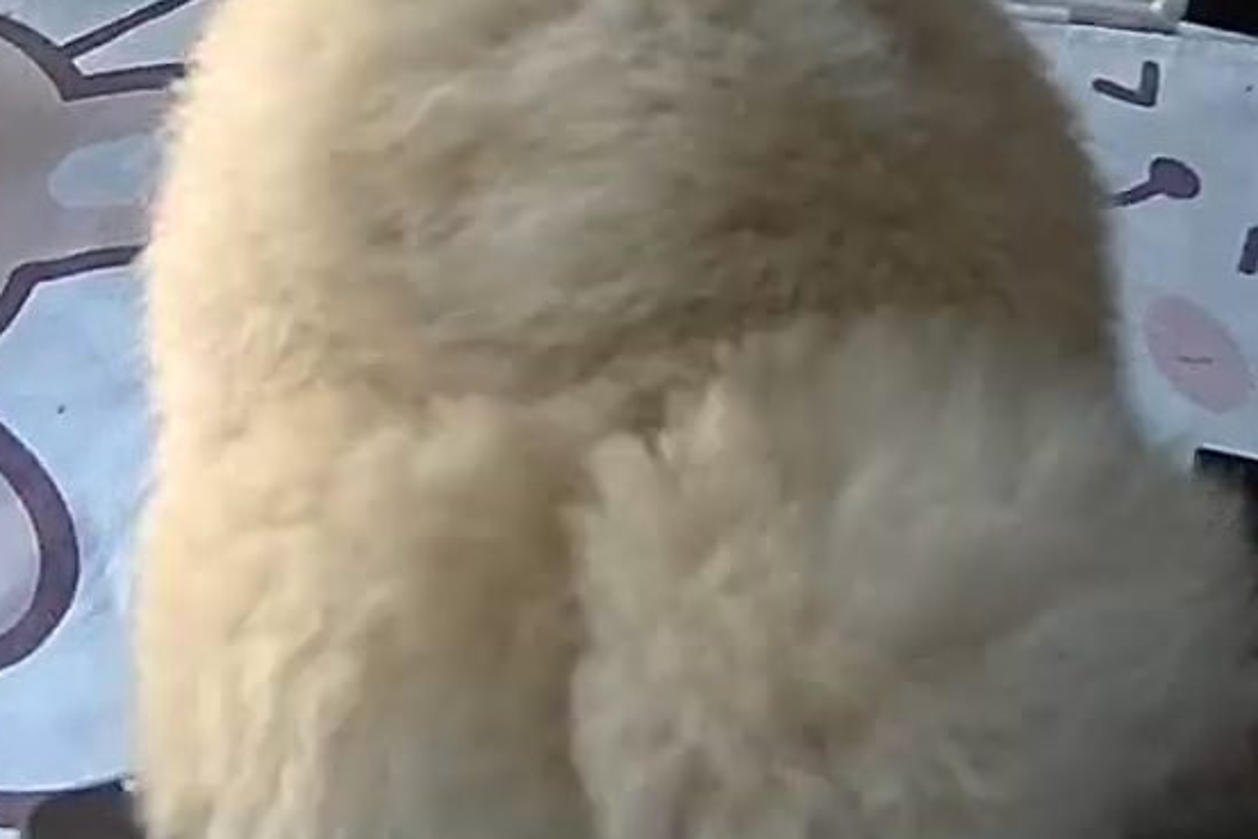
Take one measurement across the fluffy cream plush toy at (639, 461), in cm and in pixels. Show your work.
True span ~ 6.5 cm
Edge pixels: (132, 685), (1110, 254)
Span in the image = sqrt((1110 - 132)**2 + (685 - 254)**2) = 1069 px
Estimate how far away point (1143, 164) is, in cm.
55.0
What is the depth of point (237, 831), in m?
0.08
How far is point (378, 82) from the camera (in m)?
0.10
